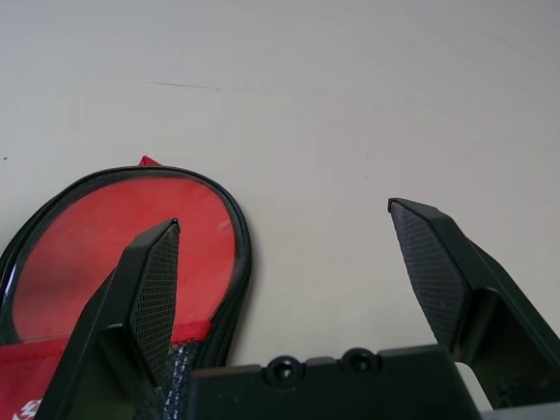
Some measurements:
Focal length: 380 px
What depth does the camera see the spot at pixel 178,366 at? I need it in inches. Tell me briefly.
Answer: The range from the camera to the spot at pixel 178,366 is 7.9 in.
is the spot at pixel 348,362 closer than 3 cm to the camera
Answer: Nope.
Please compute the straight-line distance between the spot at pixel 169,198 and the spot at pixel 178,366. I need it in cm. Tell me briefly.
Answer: From the spot at pixel 169,198 to the spot at pixel 178,366 it is 11.8 cm.
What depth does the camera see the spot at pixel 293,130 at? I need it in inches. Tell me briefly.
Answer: From where the picture was taken, the spot at pixel 293,130 is about 13.2 in away.
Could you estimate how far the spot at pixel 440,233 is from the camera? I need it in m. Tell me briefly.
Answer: Along the camera's viewing axis, the spot at pixel 440,233 is 0.100 m out.
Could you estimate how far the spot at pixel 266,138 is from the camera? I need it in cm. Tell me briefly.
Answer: The spot at pixel 266,138 is at a depth of 32.8 cm.
